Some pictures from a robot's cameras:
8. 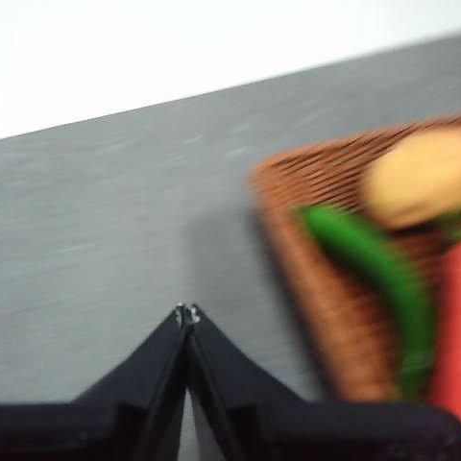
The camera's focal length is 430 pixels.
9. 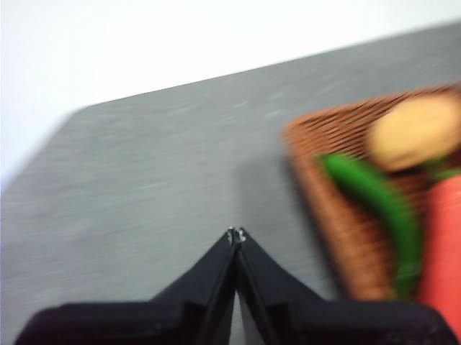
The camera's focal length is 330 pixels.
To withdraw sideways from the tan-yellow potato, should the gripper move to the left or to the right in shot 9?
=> left
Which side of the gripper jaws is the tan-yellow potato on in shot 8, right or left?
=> right
